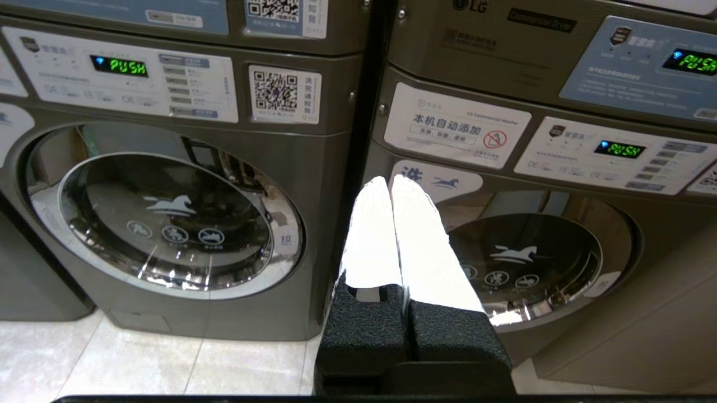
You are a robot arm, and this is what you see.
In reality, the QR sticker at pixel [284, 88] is 10.0 centimetres wide.
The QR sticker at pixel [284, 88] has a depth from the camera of 52.9 centimetres.
